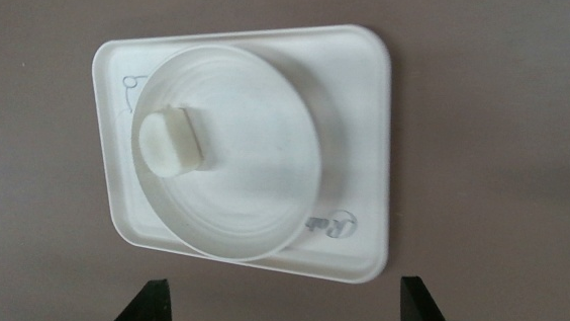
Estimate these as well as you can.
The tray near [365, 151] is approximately 21.7 cm in width.
